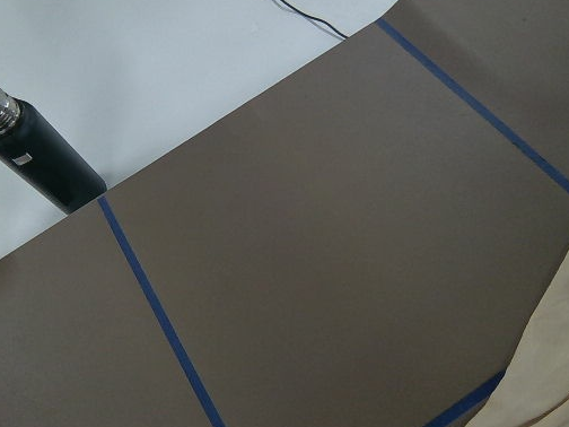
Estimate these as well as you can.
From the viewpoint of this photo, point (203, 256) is 55.1 cm away.
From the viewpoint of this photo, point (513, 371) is 44.9 cm away.
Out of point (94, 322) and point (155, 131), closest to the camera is point (94, 322).
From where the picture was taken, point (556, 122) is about 55.2 cm away.
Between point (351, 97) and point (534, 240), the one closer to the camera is point (534, 240).
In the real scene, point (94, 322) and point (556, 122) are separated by 51.9 cm, point to point.
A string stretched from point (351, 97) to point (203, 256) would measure 24.8 cm.
